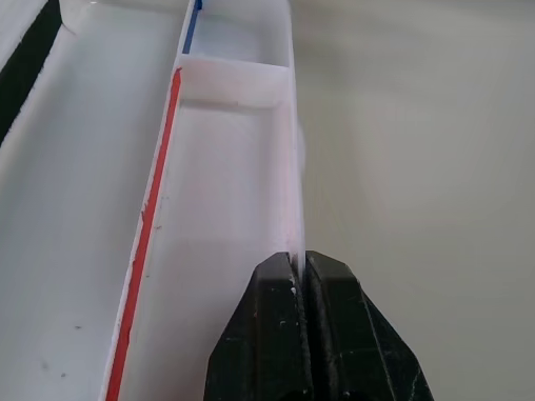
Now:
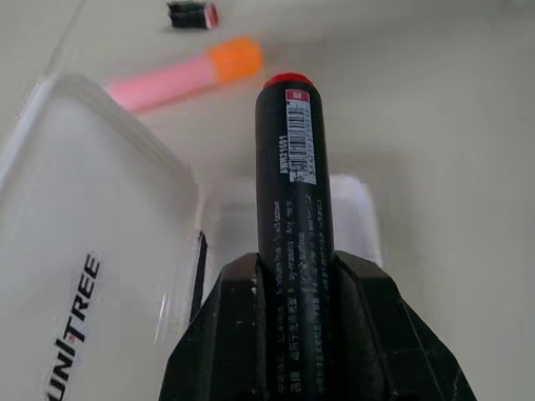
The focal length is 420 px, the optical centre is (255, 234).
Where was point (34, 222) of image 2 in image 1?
out of view
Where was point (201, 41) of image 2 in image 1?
out of view
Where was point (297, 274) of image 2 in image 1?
moved
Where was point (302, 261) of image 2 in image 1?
moved
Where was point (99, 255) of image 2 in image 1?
out of view
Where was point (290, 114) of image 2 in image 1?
out of view
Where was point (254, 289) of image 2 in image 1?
on the gripper
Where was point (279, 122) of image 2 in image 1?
moved
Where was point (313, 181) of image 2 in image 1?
moved
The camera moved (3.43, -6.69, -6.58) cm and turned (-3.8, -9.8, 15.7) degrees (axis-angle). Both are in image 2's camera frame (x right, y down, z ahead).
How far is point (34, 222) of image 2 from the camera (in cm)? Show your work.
Match in image 1: out of view, so can't triangulate
Estimated depth ≈ 13.2 cm
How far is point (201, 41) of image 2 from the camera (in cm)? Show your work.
Match in image 1: out of view, so can't triangulate
Estimated depth ≈ 29.9 cm
